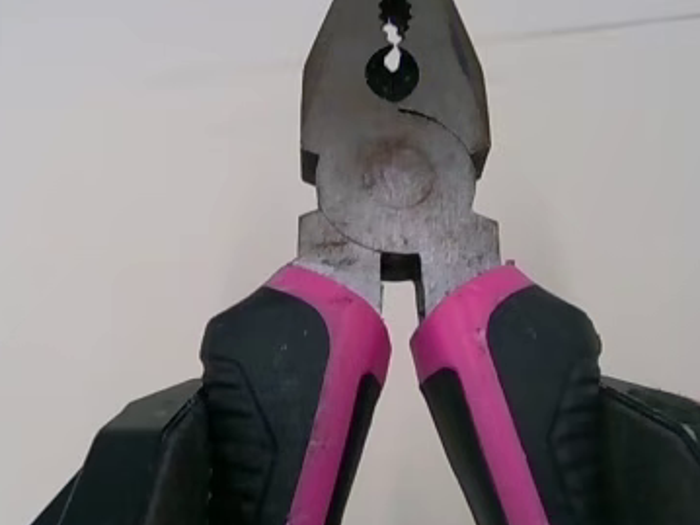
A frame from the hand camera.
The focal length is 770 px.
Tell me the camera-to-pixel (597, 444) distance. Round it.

8 cm

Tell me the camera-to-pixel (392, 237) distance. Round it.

9 cm

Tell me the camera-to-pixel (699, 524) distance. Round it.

6 cm

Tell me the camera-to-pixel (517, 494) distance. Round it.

7 cm

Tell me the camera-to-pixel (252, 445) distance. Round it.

8 cm

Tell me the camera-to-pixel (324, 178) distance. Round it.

10 cm

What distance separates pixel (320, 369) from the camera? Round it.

8 cm

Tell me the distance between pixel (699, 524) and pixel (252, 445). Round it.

4 cm

